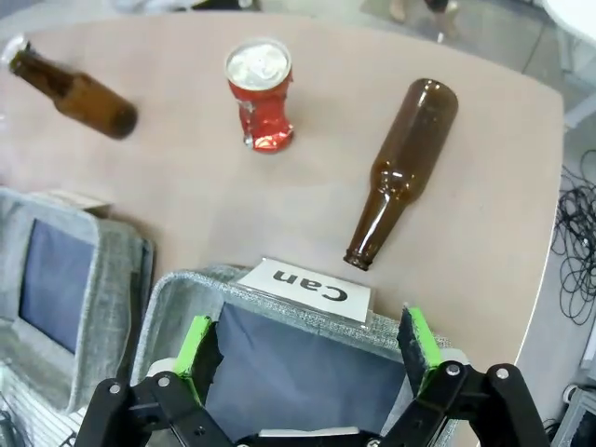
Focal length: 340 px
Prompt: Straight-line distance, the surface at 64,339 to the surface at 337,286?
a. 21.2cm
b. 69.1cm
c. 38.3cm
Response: c

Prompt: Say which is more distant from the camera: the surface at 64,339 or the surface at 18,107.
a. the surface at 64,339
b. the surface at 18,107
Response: b

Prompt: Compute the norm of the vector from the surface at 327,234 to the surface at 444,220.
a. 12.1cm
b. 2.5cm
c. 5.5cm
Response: a

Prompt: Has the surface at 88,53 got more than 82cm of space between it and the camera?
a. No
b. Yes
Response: a

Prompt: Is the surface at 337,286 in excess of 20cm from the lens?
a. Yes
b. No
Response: a

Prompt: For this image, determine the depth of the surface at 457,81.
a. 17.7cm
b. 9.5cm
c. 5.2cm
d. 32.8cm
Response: d

